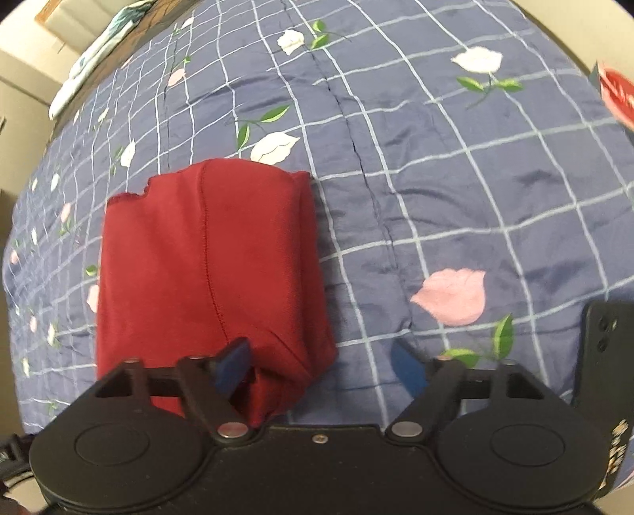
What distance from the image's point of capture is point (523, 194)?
0.17 m

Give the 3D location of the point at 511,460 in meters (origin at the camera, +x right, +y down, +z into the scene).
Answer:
(0.037, 0.037, 0.040)

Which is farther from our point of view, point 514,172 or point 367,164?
point 367,164

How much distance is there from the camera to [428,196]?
0.19 m

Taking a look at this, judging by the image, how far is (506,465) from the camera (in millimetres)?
39

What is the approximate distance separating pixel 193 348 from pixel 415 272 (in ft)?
0.54

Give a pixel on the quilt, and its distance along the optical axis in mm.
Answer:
(456, 178), 186 mm

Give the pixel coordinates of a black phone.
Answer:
(604, 357)

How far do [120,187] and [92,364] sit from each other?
26.0 cm

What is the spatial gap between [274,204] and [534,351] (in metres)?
0.20

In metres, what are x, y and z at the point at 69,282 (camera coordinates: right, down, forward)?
(-0.431, 0.017, 0.374)

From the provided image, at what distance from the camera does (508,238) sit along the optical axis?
0.17 metres

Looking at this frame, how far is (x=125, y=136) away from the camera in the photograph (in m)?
0.37

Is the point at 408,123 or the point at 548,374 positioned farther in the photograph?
the point at 408,123

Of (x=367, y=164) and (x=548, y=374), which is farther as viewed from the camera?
(x=367, y=164)

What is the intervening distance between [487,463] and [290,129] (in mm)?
270

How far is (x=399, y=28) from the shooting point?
0.730 ft

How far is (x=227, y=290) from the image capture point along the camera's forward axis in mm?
200

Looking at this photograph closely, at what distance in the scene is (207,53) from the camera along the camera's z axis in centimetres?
32.7
